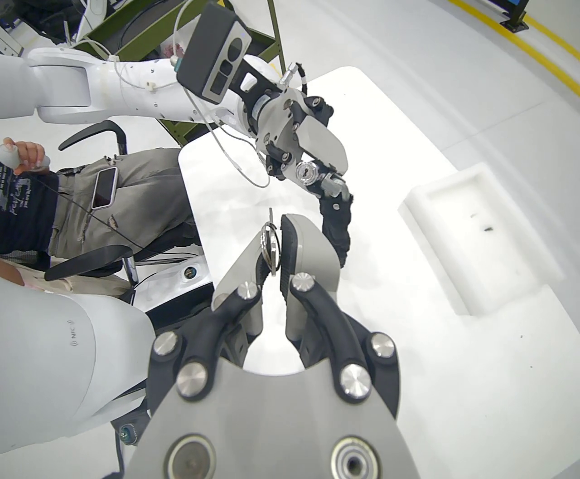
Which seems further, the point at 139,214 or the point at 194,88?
the point at 139,214

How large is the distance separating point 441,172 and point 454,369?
39.0 centimetres

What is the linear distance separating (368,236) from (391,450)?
43.9 cm

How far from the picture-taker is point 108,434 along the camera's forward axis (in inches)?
38.77

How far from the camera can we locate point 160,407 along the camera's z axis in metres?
0.05

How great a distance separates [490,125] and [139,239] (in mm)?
1808

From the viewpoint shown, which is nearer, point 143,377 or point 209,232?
point 143,377

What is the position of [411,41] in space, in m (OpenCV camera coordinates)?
(0.907, -1.324, 1.448)

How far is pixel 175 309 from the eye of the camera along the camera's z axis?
791 millimetres

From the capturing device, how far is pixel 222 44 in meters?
0.16

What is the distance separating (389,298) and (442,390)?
171 mm

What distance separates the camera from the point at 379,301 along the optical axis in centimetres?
40.9

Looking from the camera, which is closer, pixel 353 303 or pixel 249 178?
pixel 353 303

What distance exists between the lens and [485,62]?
1.28 meters

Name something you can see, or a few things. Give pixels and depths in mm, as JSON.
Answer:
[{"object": "keyhole", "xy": [307, 171], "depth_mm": 170}]

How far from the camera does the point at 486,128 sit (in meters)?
1.14

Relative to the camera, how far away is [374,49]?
4.861 feet

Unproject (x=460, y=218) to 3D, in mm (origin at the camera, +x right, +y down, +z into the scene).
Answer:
(351, -16, 416)
